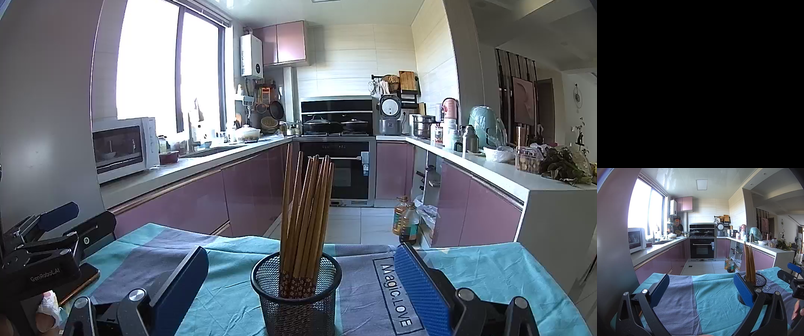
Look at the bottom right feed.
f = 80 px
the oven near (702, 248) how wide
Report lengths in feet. 2.7
